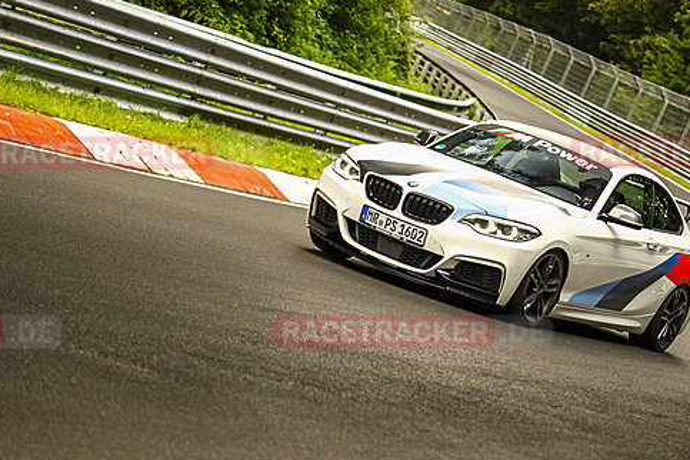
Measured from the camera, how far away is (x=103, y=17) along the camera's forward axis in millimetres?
24541

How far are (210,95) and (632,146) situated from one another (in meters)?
51.7

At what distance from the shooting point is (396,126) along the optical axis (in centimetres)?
3155

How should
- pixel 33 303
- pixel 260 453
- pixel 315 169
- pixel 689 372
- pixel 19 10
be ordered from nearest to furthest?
pixel 260 453, pixel 33 303, pixel 689 372, pixel 19 10, pixel 315 169

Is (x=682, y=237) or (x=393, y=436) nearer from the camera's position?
(x=393, y=436)

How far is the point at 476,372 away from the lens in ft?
43.3

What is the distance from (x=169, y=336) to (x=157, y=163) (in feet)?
36.9

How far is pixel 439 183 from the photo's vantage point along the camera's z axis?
17.2 meters

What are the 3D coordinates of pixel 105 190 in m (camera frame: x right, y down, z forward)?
(-1.90, -0.31, 17.75)

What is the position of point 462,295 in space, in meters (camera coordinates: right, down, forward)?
(0.87, 0.48, 16.59)

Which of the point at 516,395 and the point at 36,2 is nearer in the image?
the point at 516,395

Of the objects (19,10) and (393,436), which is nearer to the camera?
(393,436)

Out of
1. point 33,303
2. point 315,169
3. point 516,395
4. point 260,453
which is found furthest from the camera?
point 315,169

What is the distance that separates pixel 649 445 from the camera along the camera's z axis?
1227cm

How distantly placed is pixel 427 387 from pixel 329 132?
18.1m

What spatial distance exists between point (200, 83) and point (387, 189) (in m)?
9.59

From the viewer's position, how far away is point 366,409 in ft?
34.2

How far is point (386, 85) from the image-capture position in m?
31.0

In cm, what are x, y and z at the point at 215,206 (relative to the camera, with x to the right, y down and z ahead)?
(-116, -21, 1994)

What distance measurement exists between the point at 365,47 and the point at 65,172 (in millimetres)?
24781

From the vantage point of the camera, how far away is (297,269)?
16340 millimetres

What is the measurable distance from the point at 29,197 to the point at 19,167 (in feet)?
6.46

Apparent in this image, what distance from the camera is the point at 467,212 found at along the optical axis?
54.8 ft
